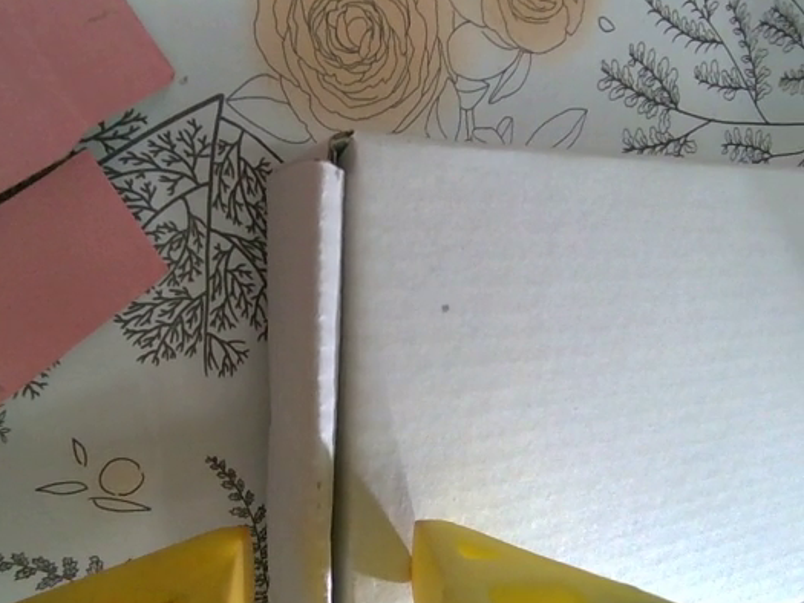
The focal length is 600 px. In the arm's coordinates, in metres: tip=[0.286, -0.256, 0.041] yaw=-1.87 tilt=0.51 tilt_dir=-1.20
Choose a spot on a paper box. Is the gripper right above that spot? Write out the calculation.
Paper box: at (564, 372)
Spot straight below the gripper: (329, 549)
Offset right in the picture ≈ 0.049 m
Offset up in the picture ≈ 0.025 m
Picture right, in the arm's axes = (cos(yaw), sin(yaw)) = (cos(-1.87), sin(-1.87)) = (-0.295, -0.956)
Picture up, in the arm's axes = (-sin(yaw), cos(yaw)) = (0.956, -0.295)
Move = offset right * picture right + offset up * picture up = 0.049 * (-0.295, -0.956) + 0.025 * (0.956, -0.295) = (0.009, -0.054) m
New position = tip + move = (0.286, -0.256) + (0.009, -0.054) = (0.295, -0.310) m
Length of the move = sqrt(0.009^2 + (-0.054)^2) = 0.055 m
Lined up (within 0.02 m)? 0.055 >= 0.02, so no
